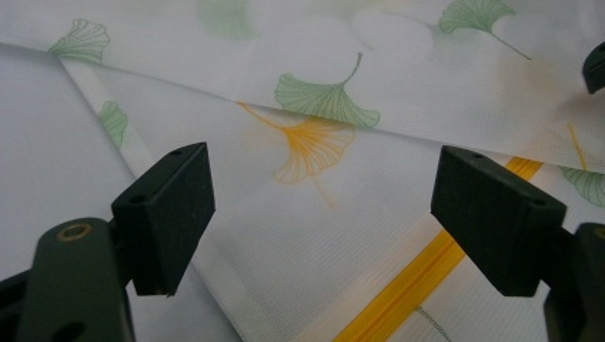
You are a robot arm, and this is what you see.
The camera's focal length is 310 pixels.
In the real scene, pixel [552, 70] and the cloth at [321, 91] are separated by 5.3 inches, point to point.
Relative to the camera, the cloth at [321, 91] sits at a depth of 6.4 inches.
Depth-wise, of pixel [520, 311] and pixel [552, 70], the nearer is pixel [520, 311].
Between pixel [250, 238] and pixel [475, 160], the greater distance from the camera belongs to pixel [250, 238].
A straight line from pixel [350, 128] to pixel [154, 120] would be 3.8 inches long.
